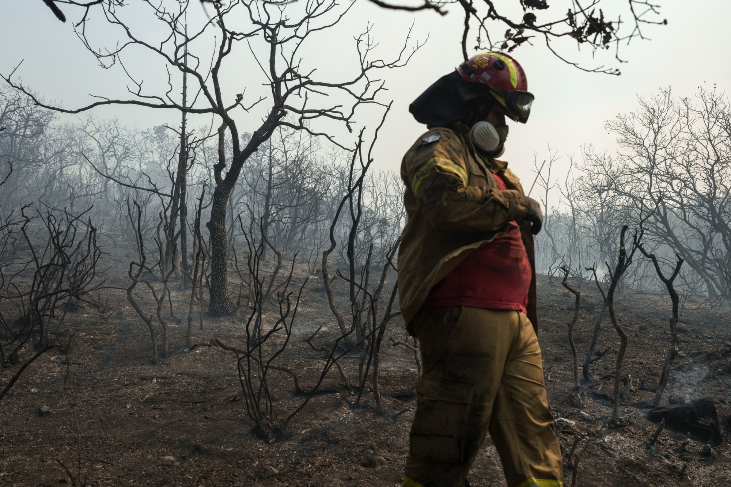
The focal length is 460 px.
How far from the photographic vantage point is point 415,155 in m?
1.65

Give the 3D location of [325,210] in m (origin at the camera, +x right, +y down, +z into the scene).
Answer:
(-2.65, -2.17, 30.53)

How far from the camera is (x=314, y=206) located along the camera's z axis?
17031 mm

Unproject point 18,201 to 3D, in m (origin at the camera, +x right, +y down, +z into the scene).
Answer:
(-20.18, -2.44, 26.58)

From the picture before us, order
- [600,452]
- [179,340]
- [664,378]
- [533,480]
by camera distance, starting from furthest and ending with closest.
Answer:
[179,340] → [664,378] → [600,452] → [533,480]

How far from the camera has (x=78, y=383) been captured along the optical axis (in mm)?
4031

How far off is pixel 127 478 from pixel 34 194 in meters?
39.0

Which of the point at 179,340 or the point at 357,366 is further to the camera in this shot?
the point at 179,340

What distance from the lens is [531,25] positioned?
1.74m

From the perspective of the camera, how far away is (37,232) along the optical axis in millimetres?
20703

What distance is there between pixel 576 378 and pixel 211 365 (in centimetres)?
366

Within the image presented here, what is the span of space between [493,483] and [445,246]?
4.90 feet

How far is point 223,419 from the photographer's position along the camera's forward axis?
3113 mm

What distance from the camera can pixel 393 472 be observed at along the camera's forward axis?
2451mm

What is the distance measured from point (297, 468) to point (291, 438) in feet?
1.13

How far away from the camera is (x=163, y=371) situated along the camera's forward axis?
179 inches

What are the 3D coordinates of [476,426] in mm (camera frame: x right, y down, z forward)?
(356, 589, 1473)

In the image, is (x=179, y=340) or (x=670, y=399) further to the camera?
(x=179, y=340)

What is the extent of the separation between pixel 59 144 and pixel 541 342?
51.2m

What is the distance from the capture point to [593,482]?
7.84ft

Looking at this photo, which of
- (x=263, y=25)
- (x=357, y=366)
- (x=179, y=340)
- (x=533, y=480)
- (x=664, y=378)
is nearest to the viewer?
(x=533, y=480)

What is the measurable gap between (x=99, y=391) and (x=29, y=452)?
1.36m
